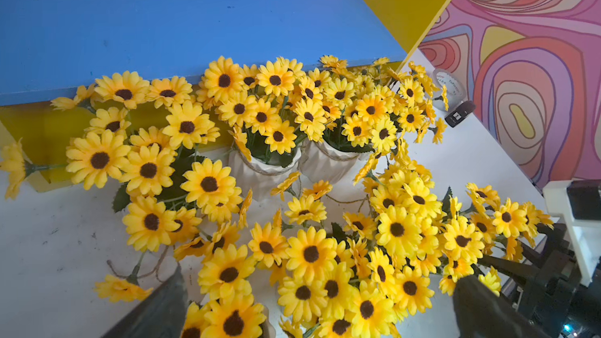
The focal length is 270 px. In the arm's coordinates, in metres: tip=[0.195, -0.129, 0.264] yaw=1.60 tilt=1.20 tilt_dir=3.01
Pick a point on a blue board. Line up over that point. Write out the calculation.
Blue board: pixel (164, 19)
Going straight down, the gripper lands at: (261, 326)
Offset right in the image ≈ -0.139 m
Offset up in the image ≈ 0.262 m
Image right, in the arm's axes = (cos(yaw), sin(yaw)) = (cos(1.60), sin(1.60)) = (-0.029, 1.000)
Image up, in the arm's axes = (-sin(yaw), cos(yaw)) = (-1.000, -0.029)
Move = offset right * image right + offset up * image up = -0.139 * (-0.029, 1.000) + 0.262 * (-1.000, -0.029) = (-0.258, -0.147) m
New position = tip + move = (0.195, -0.129) + (-0.258, -0.147) = (-0.063, -0.276) m
Length of the move = sqrt((-0.258)^2 + (-0.147)^2) = 0.297 m
Already lined up (within 0.02 m)? 0.297 >= 0.02, so no
